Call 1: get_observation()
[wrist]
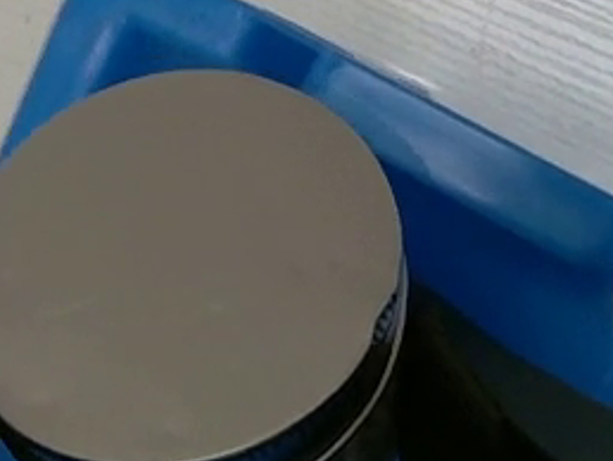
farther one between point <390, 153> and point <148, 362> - Point <390, 153>.
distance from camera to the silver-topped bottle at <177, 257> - 11.3 centimetres.
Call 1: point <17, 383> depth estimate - 10.8 centimetres.
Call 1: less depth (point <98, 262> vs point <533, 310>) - Point <98, 262>.
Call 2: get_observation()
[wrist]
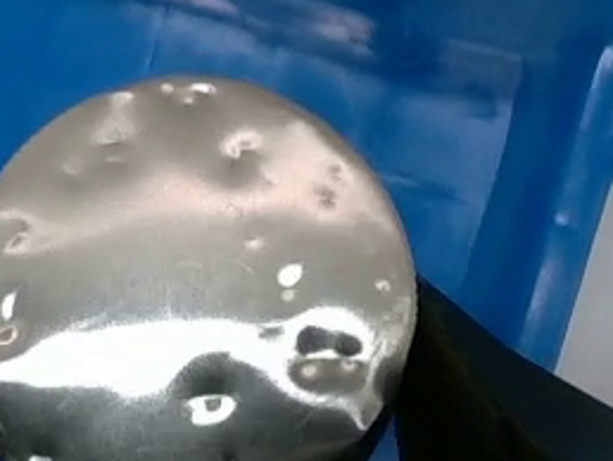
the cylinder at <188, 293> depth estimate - 11.2 centimetres.
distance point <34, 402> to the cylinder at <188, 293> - 2.2 centimetres.
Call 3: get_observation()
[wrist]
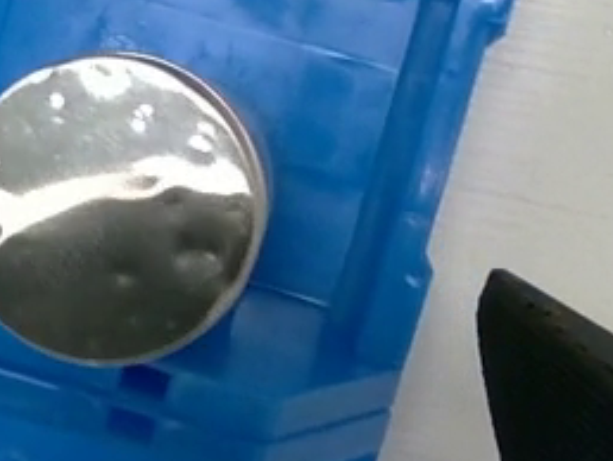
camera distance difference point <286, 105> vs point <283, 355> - 5.7 centimetres.
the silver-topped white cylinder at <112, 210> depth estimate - 16.7 centimetres.
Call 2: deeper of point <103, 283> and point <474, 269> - Point <474, 269>.
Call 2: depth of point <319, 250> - 11.5 centimetres.
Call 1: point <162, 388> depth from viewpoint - 10.6 centimetres.
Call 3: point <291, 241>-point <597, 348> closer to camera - Point <597, 348>.
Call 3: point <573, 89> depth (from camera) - 31.7 centimetres.
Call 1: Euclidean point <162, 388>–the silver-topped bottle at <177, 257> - 1.6 centimetres.
